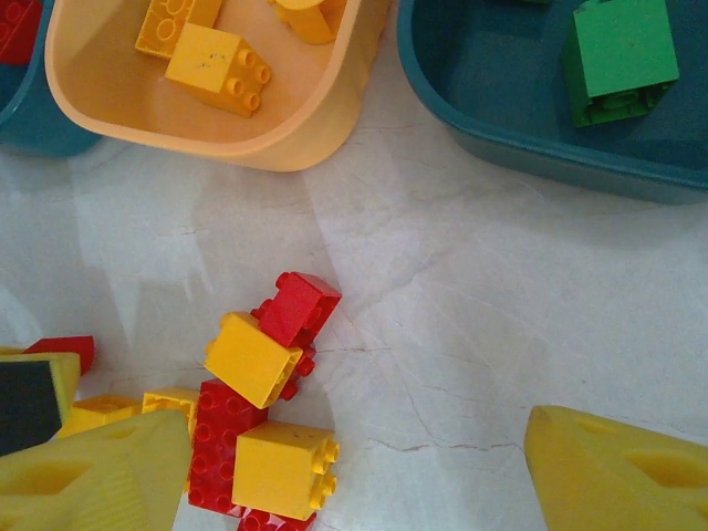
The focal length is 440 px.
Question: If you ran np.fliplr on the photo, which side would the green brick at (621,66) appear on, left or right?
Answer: left

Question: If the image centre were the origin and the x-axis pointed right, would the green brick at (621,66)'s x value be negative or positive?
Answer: positive

